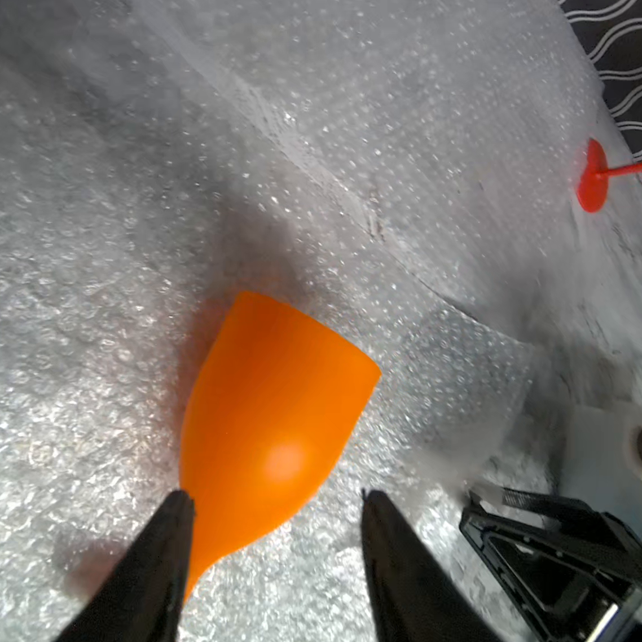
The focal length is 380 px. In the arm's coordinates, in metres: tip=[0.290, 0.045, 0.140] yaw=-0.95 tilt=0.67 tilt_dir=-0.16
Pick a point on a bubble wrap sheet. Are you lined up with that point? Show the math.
Bubble wrap sheet: pixel (125, 152)
Spot straight below the gripper: (184, 418)
Error right in the picture ≈ -0.020 m
Error up in the picture ≈ 0.123 m
Picture right, in the arm's axes = (cos(yaw), sin(yaw)) = (cos(-0.95), sin(-0.95)) = (0.582, -0.813)
Picture up, in the arm's axes = (-sin(yaw), cos(yaw)) = (0.813, 0.582)
Move = error right × picture right + error up × picture up = -0.020 × (0.582, -0.813) + 0.123 × (0.813, 0.582) = (0.088, 0.088) m
New position = tip + move = (0.290, 0.045) + (0.088, 0.088) = (0.378, 0.133) m
Length of the move = √(0.088² + 0.088²) = 0.124 m
Lined up (within 0.02 m)? 0.124 ≥ 0.02, so no
